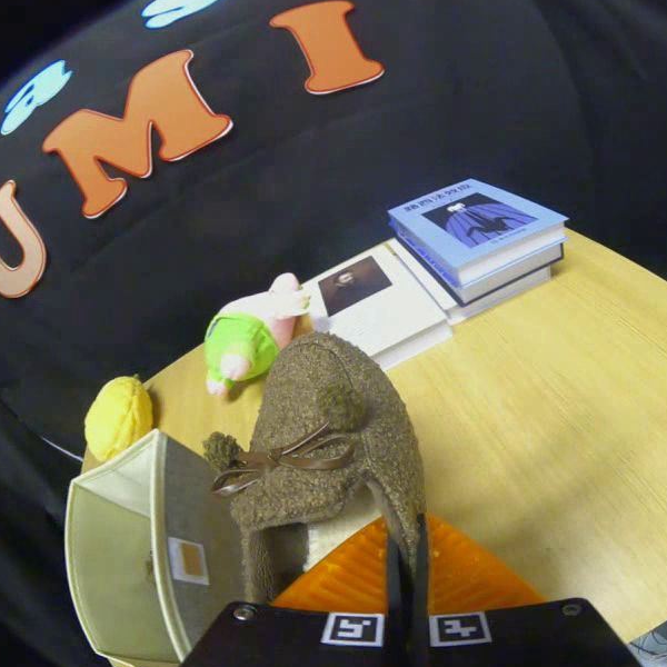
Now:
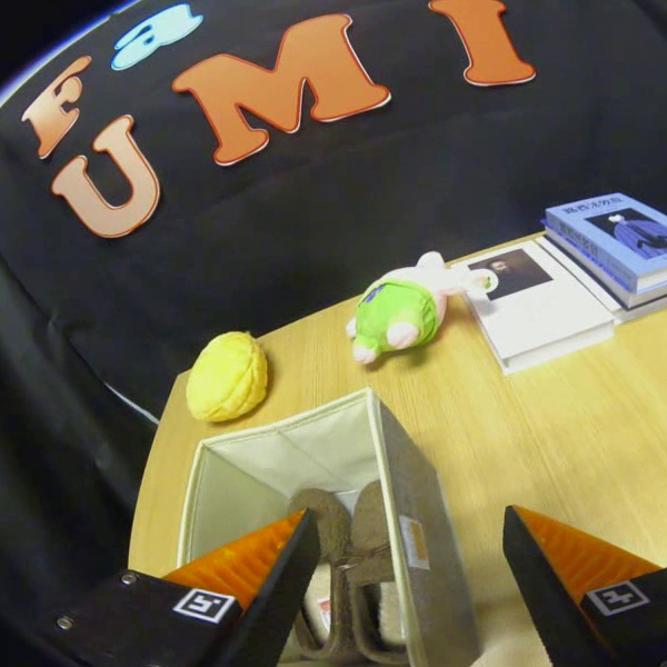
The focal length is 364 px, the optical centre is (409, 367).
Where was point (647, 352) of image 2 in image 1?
[489, 349]
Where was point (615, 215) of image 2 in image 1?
[456, 203]
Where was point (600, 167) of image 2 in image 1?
[466, 152]
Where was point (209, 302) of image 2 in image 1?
[105, 348]
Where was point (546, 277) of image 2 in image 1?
[386, 282]
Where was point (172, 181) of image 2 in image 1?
[53, 239]
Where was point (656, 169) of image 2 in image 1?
[528, 149]
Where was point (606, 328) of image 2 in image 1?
[440, 329]
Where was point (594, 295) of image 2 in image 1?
[430, 294]
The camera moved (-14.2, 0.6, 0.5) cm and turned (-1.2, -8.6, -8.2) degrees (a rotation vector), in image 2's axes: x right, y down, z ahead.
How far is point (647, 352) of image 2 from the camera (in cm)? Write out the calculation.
Match in image 1: (489, 349)
Lens distortion: too large to triangulate
Depth ≈ 38.4 cm
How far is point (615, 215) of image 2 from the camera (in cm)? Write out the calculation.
Match in image 1: (456, 203)
Lens distortion: too large to triangulate
Depth ≈ 45.9 cm
